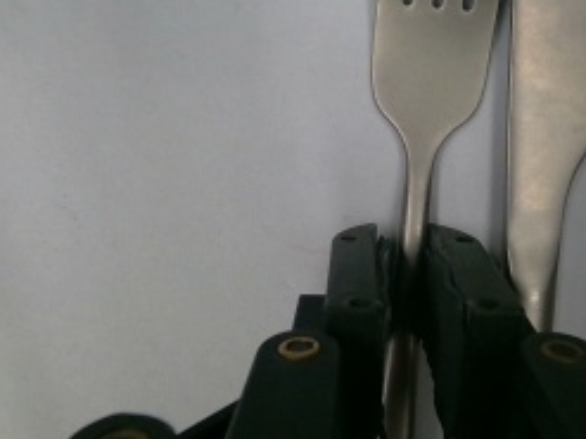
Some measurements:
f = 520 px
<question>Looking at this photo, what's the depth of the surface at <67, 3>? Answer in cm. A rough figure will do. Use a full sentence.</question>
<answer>From the viewpoint of this photo, the surface at <67, 3> is 11 cm away.</answer>
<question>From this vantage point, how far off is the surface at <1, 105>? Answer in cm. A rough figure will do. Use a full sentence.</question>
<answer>From the viewpoint of this photo, the surface at <1, 105> is 11 cm away.</answer>
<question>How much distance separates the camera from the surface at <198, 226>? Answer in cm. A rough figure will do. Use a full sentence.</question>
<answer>In this image, the depth of the surface at <198, 226> is roughly 11 cm.</answer>
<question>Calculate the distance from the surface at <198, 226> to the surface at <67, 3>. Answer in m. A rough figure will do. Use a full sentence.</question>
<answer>The surface at <198, 226> and the surface at <67, 3> are 0.05 m apart.</answer>
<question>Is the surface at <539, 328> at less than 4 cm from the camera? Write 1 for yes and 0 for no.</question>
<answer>0</answer>
